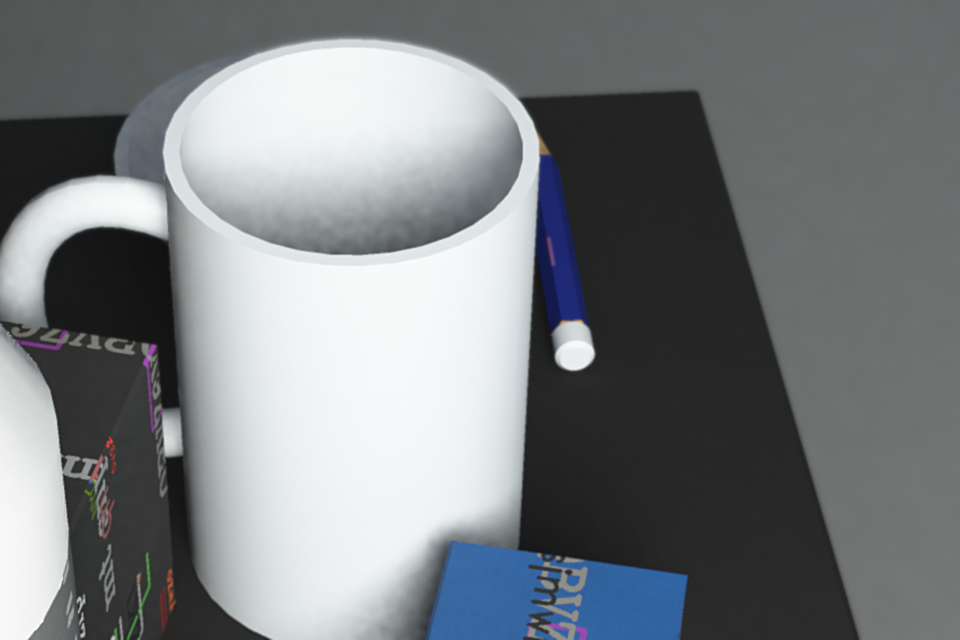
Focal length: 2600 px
Input: Please report the distance between the lens and the mug seen at (326, 355). I need it in m.
Output: Estimated at 0.47 m.
Input: Please report the distance between the lens and pixel (746, 479). I need it in m.
Output: Estimated at 0.56 m.
Input: Please report the distance between the lens and the pencil seen at (560, 270). I need it in m.
Output: Estimated at 0.60 m.
Input: Please report the distance between the lens and pixel (826, 205). I need it in m.
Output: Estimated at 2.01 m.
